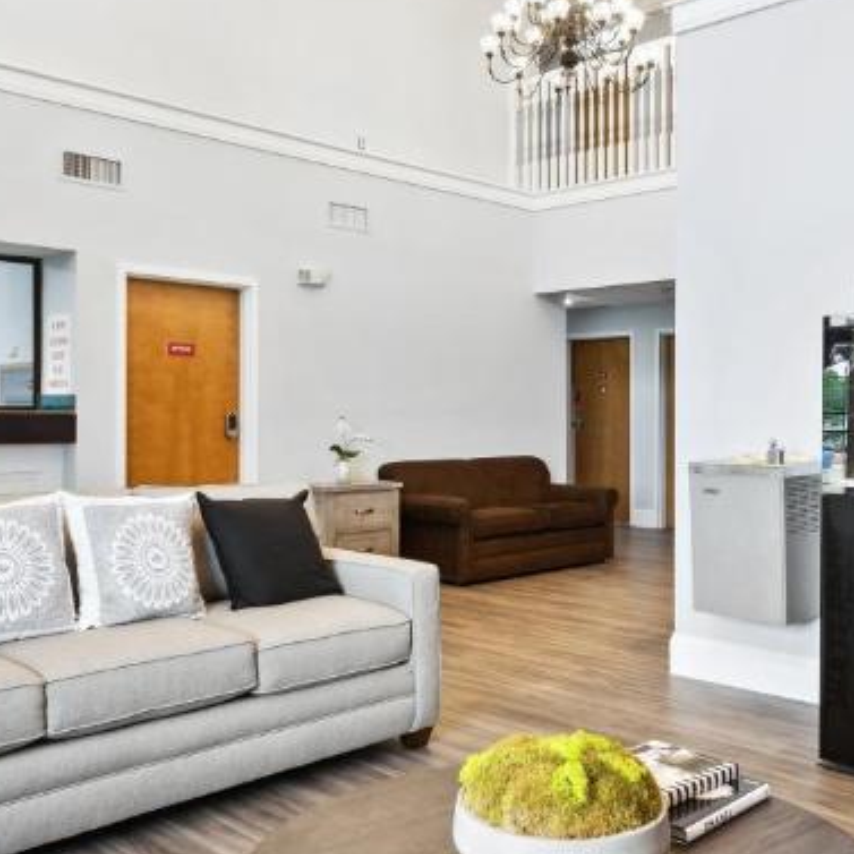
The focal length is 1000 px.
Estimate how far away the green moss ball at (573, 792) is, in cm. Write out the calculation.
Edge pixels: (457, 798), (660, 784)
Physical span ≈ 29.0 cm
Span in pixels = √((660 − 457)² + (798 − 784)²) = 203 px
Depth = focal length × physical span ÷ span in pixels = 1000 × 29.0 ÷ 203 = 142.9 cm
